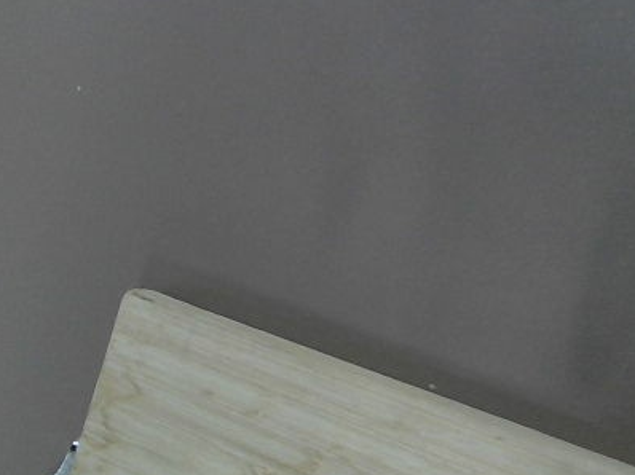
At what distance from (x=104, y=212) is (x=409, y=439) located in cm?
15.4

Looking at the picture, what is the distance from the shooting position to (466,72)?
0.26 m

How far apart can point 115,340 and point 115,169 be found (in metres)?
0.07

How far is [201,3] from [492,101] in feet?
0.41

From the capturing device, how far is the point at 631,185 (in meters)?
0.24

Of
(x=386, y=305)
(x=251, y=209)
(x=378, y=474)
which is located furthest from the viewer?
(x=251, y=209)

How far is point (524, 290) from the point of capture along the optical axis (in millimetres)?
248

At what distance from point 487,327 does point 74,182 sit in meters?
0.18

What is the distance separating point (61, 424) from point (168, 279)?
7.6 cm

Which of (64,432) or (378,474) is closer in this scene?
(378,474)

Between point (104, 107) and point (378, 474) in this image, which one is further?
point (104, 107)

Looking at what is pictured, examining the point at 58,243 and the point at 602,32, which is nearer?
the point at 602,32

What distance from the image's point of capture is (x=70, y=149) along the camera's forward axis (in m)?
0.31

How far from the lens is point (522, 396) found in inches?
9.58

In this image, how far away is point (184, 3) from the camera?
0.990 feet

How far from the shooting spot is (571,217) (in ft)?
0.81

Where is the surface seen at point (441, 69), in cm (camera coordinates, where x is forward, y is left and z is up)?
(26.5, -4.4, 6.0)

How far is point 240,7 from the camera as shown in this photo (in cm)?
29.3

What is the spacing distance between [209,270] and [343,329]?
2.30 inches

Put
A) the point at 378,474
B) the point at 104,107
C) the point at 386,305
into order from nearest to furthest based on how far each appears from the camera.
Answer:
1. the point at 378,474
2. the point at 386,305
3. the point at 104,107

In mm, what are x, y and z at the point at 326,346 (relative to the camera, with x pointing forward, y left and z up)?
(266, -3, -40)

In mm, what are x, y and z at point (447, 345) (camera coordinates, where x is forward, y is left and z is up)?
(253, -45, -37)

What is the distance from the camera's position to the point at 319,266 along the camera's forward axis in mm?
271
